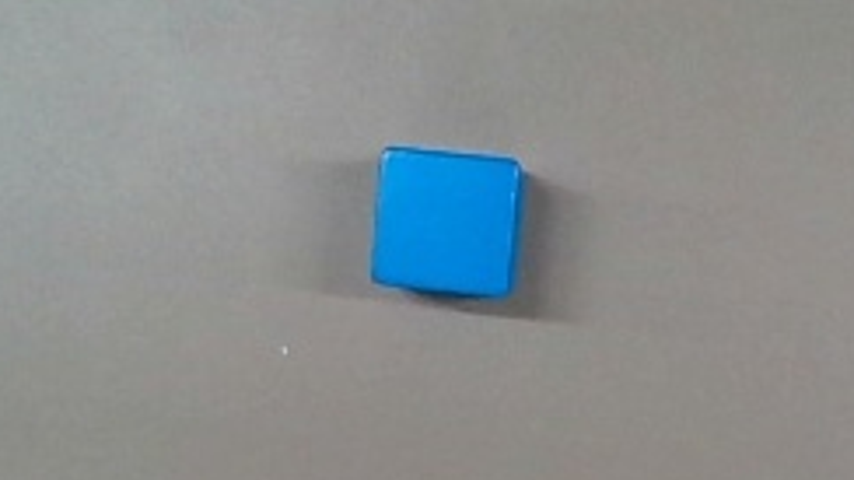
Width of the blue block at pixel (446,208) please. Use cm. Roughly is fine. Reply in plain English. Answer: The blue block at pixel (446,208) has a width of 5 centimetres.
